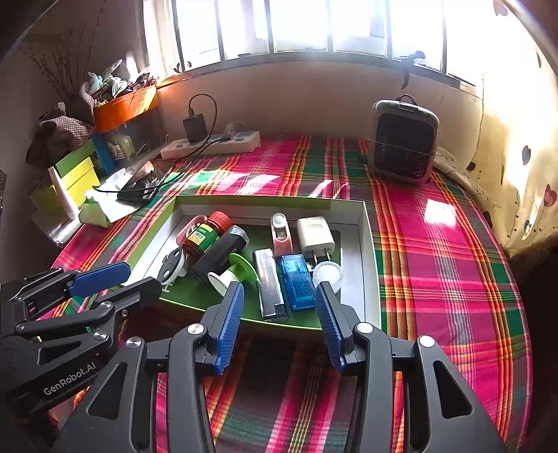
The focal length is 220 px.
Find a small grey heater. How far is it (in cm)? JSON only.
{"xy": [403, 141], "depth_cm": 27.1}
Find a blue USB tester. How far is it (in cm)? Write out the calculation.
Pixel: (298, 281)
Endpoints: (284, 286), (311, 278)
Span in pixels = sqrt((311 - 284)**2 + (286 - 278)**2) = 28 px
True span ~ 2.4 cm
Depth = focal length * true span / span in pixels = 220 * 2.4 / 28 = 18.9 cm
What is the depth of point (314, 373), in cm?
13.9
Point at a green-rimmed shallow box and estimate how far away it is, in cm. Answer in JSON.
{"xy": [370, 265], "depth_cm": 17.9}
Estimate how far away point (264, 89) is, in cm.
44.8
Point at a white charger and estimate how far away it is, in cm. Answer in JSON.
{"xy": [314, 235], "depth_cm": 21.1}
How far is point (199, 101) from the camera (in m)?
0.503
